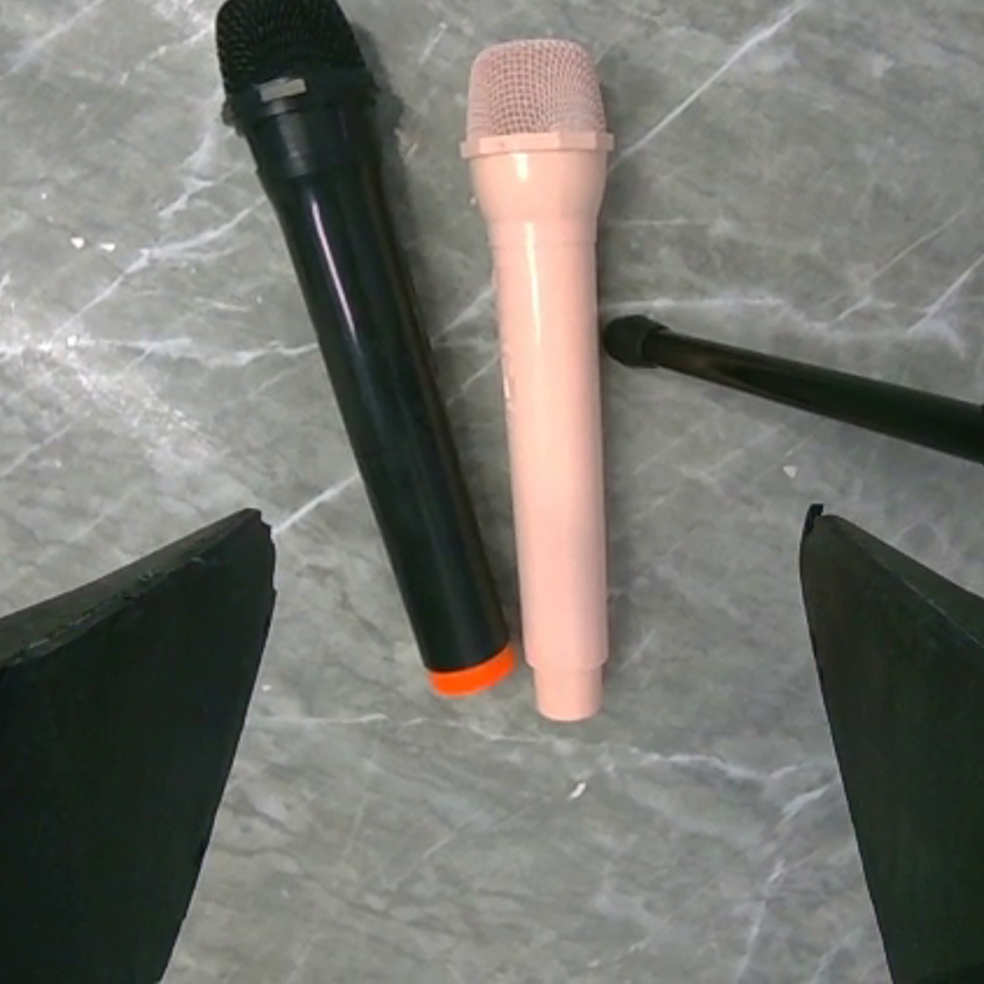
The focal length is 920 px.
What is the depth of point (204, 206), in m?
0.325
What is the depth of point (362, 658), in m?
0.355
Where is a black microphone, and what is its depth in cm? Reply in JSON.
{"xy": [299, 85], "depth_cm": 27.3}
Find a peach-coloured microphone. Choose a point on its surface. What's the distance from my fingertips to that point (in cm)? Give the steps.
Where the fingertips would meet: at (534, 533), depth ≈ 14.9 cm
Peach-coloured microphone: at (537, 145), depth ≈ 28.0 cm
Forward = object depth - fingertip depth = 28.0 - 14.9 = 13.1 cm
Right of the fingertips ≈ -0.4 cm
Down from the fingertips ≈ -10.2 cm
Straight-line distance = sqrt(forward^2 + right^2 + down^2) = sqrt(13.1^2 + (-0.4)^2 + (-10.2)^2) = 16.6 cm
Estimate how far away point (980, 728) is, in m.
0.083
